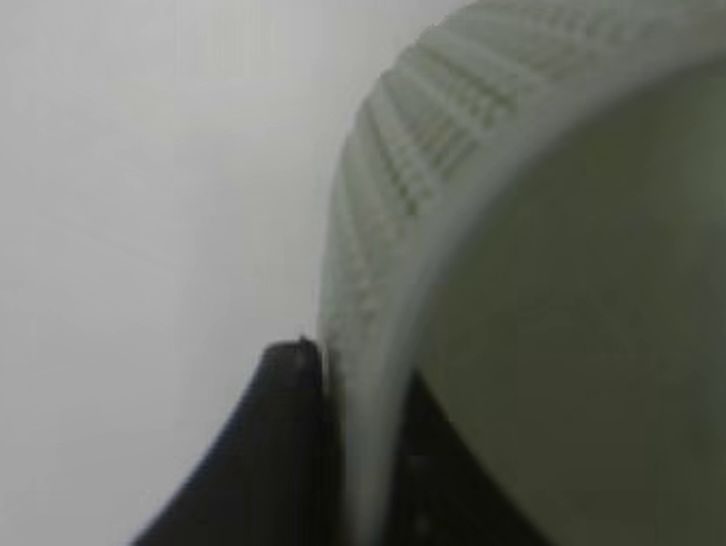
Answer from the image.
(1) In this picture, how far from the camera is the point at x=123, y=407 (inches)?
Solution: 11.2 inches
(2) How far apart, point to point, are the point at x=299, y=95 and the point at x=54, y=140 (inches)?
Solution: 2.5 inches
(3) What's the camera depth reading for the point at x=63, y=104 (inches)?
Solution: 10.4 inches
(4) distance camera the point at x=54, y=140
Give it in inches.
Solution: 10.4 inches
(5) dist the point at x=278, y=218 to the point at x=123, y=407 (inches)?
Solution: 2.6 inches
(6) depth from camera for the point at x=78, y=168
Give it in inches.
Solution: 10.5 inches
(7) What's the 3D distance the point at x=63, y=104 to the point at x=78, y=168 (inches)?
Solution: 0.7 inches
(8) State how much farther from the camera the point at x=278, y=218 is than the point at x=514, y=267. Give it in inches.
Solution: 3.5 inches
